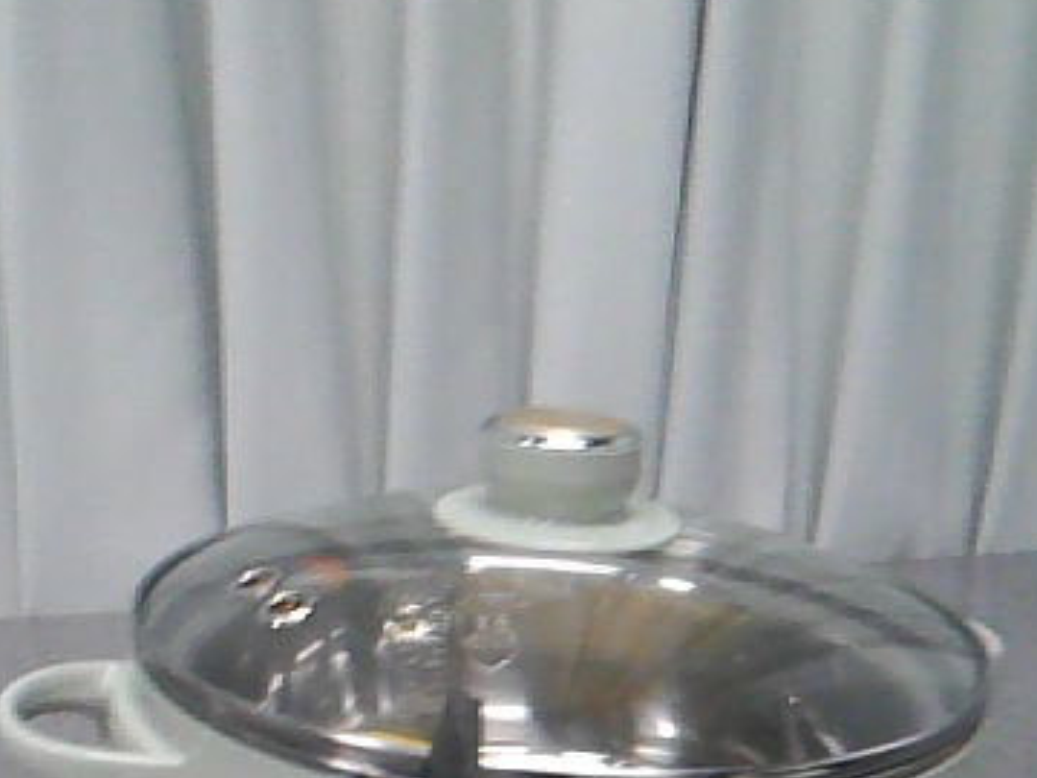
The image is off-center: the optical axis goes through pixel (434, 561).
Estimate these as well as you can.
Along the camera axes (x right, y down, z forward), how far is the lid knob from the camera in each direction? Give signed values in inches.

(1.3, -1.0, 14.8)

